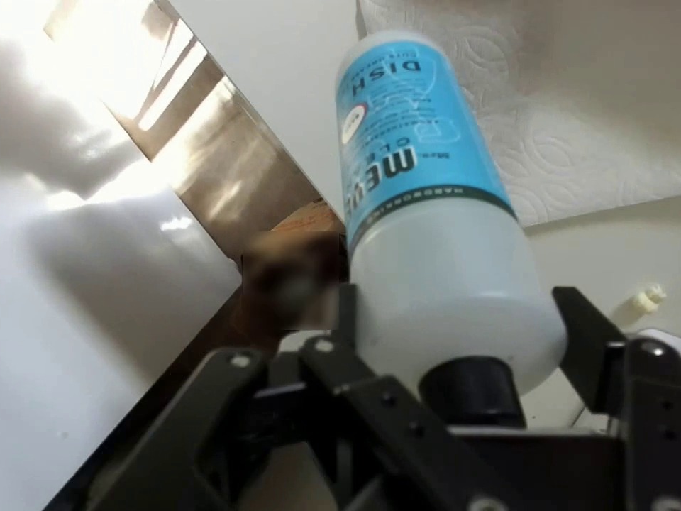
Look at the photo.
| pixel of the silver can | not visible |
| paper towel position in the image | 537,152 |
